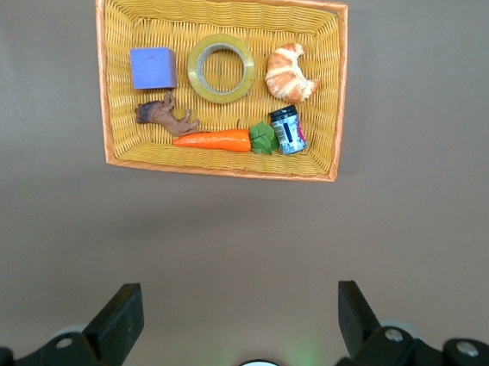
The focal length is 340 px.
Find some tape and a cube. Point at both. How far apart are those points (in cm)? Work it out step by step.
Tape: pixel (218, 41), depth ≈ 54.6 cm
Cube: pixel (153, 65), depth ≈ 53.4 cm
Difference in the image plane ≈ 11.2 cm
Depth difference = 54.6 - 53.4 = 1.2 cm
Straight-line distance = sqrt(difference in the image plane^2 + depth difference^2) = sqrt(11.2^2 + 1.2^2) = 11.3 cm
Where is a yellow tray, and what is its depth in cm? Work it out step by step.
Pixel: (137, 17)
Edges: (99, 76), (345, 92)
Apparent size = sqrt((345 - 99)^2 + (92 - 76)^2) = 247 px
Real size ≈ 39.4 cm
Depth = focal length * real size / apparent size = 340 * 39.4 / 247 = 54.2 cm
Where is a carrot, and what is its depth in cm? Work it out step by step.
Pixel: (235, 139)
Edges: (173, 140), (249, 140)
Apparent size = 249 - 173 = 76 px
Real size ≈ 13.8 cm
Depth = focal length * real size / apparent size = 340 * 13.8 / 76 = 61.7 cm
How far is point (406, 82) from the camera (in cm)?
59.3
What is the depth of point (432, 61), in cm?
58.6
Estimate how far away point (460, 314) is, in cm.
67.2
